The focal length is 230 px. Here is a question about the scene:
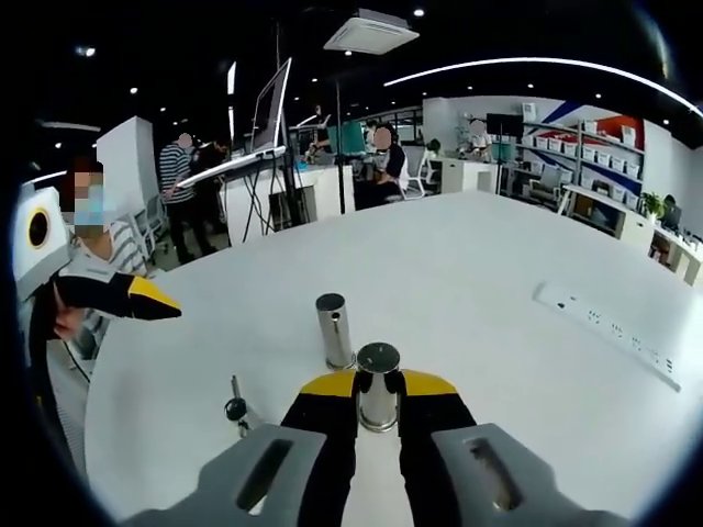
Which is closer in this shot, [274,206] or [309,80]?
[274,206]

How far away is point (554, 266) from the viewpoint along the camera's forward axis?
30.0cm

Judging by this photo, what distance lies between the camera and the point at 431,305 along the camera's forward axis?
0.803 feet

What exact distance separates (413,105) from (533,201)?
3829 millimetres

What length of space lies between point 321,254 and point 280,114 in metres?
0.360

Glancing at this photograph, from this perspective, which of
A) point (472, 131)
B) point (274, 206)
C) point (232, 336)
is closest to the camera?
point (232, 336)

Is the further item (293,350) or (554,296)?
(554,296)

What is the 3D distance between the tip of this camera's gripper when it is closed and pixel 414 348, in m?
0.080

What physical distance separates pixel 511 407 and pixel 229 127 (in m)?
5.158

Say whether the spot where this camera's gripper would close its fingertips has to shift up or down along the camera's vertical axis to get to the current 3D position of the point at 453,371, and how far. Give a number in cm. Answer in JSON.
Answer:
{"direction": "down", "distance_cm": 2.1}

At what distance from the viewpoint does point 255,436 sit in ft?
0.172

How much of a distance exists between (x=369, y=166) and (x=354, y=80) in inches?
40.50

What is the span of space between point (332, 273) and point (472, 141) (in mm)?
4664

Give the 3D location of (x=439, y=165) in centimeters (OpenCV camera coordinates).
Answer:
(115.4, -162.3, 324.2)

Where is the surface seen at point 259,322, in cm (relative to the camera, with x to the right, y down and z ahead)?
(-11.4, 5.7, 23.0)

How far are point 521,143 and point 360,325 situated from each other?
5.636m

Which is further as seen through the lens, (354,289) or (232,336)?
(354,289)

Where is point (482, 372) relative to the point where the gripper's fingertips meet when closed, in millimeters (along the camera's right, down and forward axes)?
(93, 23, 36)

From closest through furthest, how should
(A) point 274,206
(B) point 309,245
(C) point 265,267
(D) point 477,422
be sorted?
1. (D) point 477,422
2. (C) point 265,267
3. (B) point 309,245
4. (A) point 274,206

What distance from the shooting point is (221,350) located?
0.628 feet

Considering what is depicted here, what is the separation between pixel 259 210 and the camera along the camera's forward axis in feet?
5.816

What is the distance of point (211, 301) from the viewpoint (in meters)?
0.264

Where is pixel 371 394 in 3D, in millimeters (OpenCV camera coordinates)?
(3, 62, 105)

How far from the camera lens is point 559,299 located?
0.227 metres

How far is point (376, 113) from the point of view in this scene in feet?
16.320

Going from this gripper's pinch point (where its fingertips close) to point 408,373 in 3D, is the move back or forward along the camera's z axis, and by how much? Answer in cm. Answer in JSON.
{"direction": "back", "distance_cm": 2.4}

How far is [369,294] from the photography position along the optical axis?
268 mm
